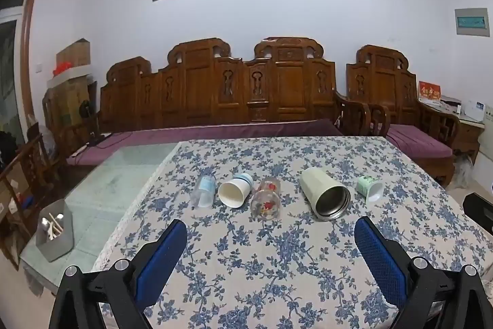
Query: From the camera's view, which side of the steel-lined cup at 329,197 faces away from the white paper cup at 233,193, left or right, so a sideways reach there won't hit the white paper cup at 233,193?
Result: right
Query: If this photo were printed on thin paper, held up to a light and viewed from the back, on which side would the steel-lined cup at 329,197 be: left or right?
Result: left
